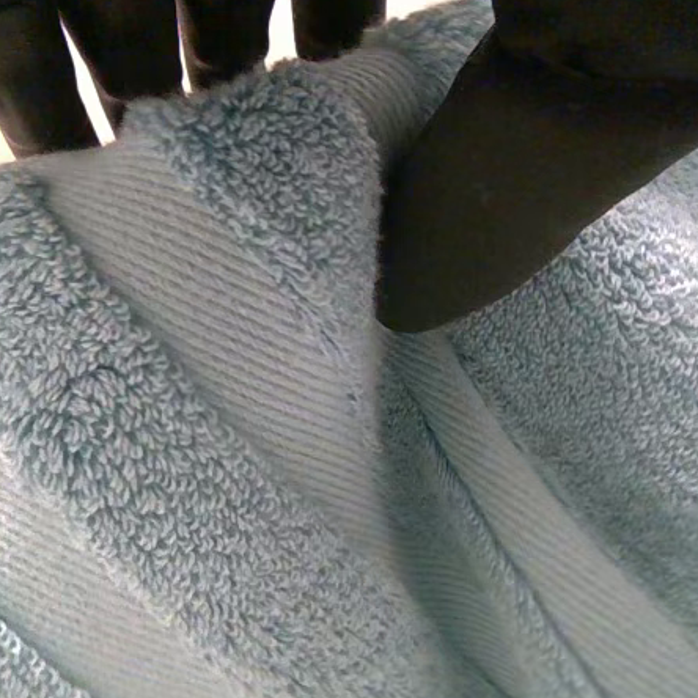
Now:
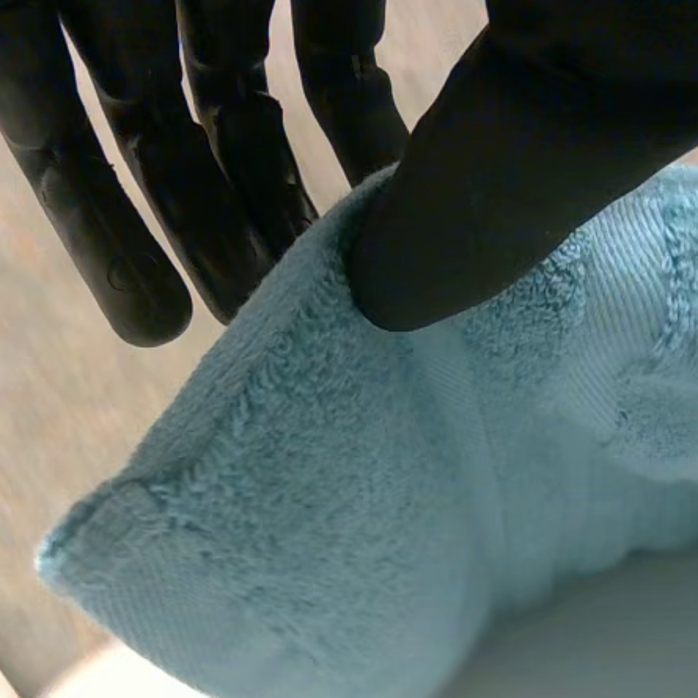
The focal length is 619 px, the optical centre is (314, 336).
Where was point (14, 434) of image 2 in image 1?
out of view
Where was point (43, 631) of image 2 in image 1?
out of view
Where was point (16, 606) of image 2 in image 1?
out of view
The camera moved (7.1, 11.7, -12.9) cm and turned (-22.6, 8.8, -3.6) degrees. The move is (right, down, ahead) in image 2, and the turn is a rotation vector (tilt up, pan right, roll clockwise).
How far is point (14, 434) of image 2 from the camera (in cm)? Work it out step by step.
Match in image 1: out of view, so can't triangulate
Depth ≈ 68.9 cm
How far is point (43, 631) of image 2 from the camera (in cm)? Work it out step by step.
Match in image 1: out of view, so can't triangulate
Depth ≈ 69.7 cm
